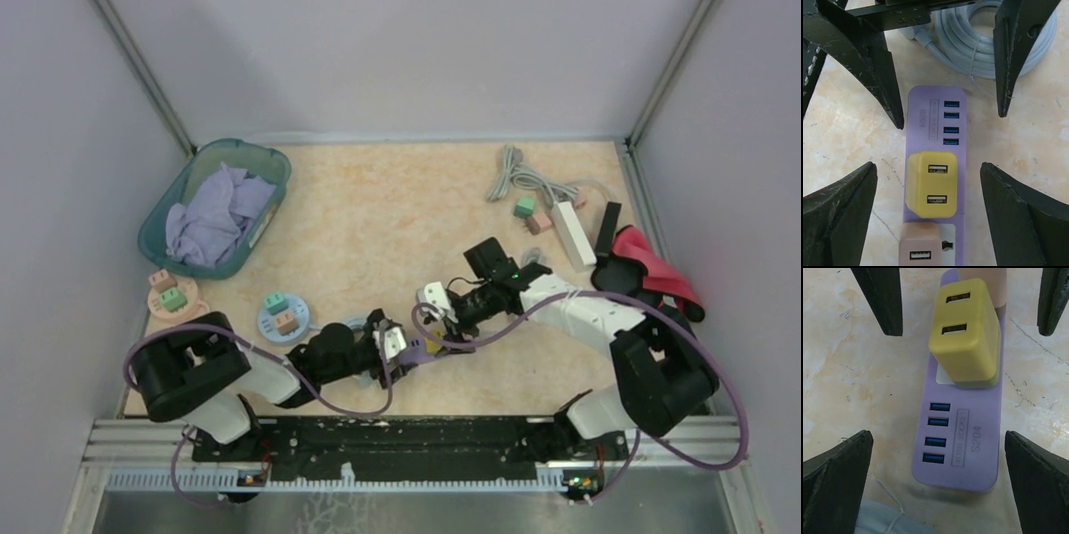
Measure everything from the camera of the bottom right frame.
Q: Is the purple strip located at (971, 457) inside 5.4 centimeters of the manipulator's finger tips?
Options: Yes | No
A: Yes
